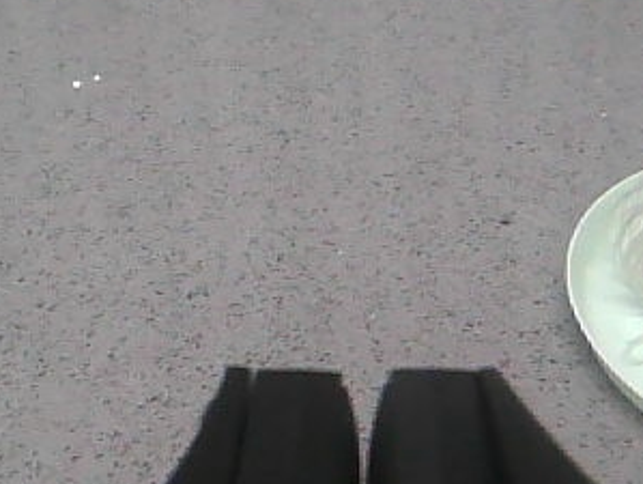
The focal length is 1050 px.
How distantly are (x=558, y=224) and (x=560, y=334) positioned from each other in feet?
0.234

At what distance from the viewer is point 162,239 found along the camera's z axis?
50.0 cm

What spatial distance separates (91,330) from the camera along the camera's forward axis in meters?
0.456

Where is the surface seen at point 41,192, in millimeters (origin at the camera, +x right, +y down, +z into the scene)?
(-140, -25, 538)

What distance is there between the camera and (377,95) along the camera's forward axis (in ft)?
1.913

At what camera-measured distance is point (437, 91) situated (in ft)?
1.910

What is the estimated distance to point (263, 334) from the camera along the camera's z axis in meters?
0.445

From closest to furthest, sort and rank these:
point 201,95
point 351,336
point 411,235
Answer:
point 351,336, point 411,235, point 201,95

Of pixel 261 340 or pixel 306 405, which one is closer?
pixel 306 405

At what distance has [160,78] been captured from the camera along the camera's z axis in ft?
2.019

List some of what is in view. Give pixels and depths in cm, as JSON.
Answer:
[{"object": "plate", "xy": [607, 304], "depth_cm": 41.6}]

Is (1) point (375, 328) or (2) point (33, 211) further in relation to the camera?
(2) point (33, 211)

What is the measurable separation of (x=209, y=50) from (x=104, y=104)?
7.7 cm

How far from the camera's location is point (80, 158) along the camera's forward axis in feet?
1.834

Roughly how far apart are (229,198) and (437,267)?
115mm

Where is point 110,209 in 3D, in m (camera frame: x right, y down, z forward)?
(-0.103, -0.016, 0.522)

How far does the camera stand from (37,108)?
60.0 cm

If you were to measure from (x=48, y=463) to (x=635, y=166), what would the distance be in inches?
11.92
